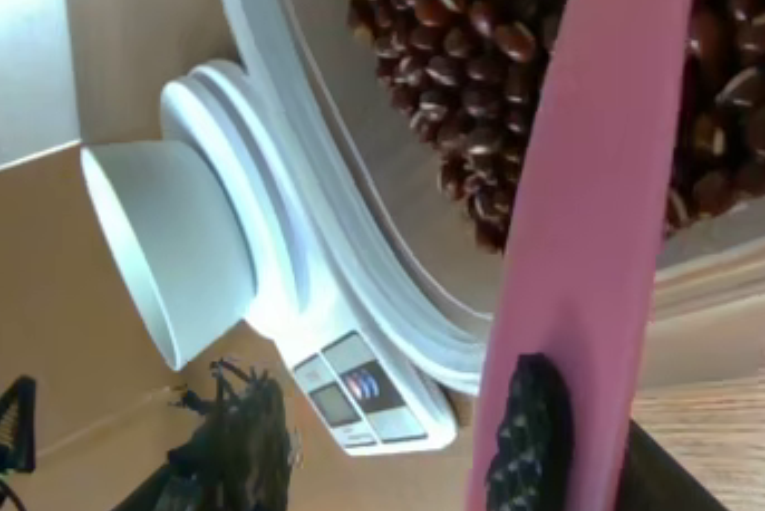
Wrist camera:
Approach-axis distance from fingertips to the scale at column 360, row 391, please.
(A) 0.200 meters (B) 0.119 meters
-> A
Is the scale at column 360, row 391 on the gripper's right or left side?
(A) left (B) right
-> A
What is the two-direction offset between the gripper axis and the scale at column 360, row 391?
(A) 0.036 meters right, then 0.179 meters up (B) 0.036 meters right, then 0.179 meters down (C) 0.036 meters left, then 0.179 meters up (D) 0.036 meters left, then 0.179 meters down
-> D
